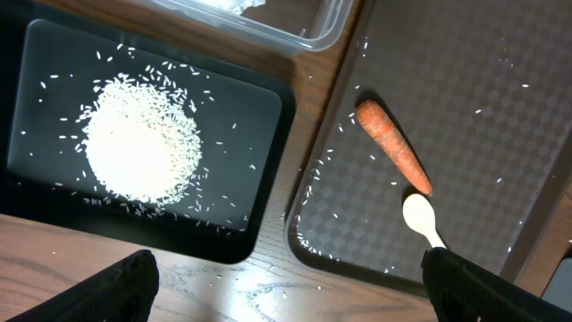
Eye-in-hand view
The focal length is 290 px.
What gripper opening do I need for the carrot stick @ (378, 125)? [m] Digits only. 0.022
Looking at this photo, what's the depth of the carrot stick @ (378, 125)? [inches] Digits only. 11.5
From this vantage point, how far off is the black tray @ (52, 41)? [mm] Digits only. 271
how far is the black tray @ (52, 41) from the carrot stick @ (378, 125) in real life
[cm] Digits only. 32.3
